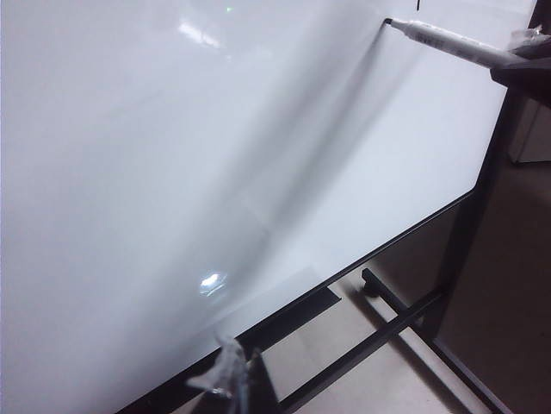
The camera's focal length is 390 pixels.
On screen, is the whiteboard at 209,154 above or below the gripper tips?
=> above
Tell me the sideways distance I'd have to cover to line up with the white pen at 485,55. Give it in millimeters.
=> right 162 millimeters
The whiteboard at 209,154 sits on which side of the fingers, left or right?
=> left
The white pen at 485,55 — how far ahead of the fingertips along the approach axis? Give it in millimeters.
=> about 256 millimeters
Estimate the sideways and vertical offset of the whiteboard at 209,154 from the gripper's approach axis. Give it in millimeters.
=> left 56 millimeters, down 42 millimeters
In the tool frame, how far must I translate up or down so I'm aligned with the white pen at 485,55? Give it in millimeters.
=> up 35 millimeters
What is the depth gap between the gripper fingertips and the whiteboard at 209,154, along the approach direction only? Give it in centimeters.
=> about 24.8 centimeters
